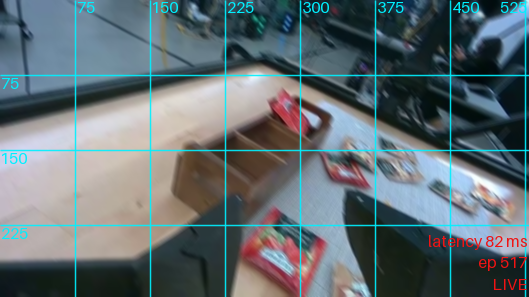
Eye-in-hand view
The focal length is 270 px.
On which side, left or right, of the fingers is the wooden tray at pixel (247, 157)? Left.
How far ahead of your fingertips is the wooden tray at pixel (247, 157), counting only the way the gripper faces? 18.4 centimetres.
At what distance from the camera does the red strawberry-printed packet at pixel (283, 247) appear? 25.0 centimetres.
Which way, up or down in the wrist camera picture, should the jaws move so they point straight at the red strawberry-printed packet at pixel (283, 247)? Down.
